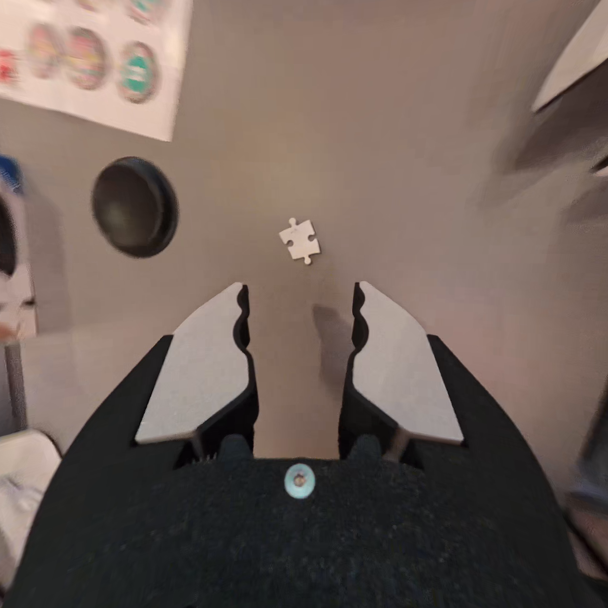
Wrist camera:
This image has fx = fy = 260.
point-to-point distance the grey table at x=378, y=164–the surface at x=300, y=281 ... 4.3 in
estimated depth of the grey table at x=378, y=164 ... 7.6 in
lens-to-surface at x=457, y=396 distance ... 2.7 in
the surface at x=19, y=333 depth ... 11.0 in
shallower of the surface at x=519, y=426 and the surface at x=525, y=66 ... The surface at x=525, y=66
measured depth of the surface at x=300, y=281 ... 8.8 in
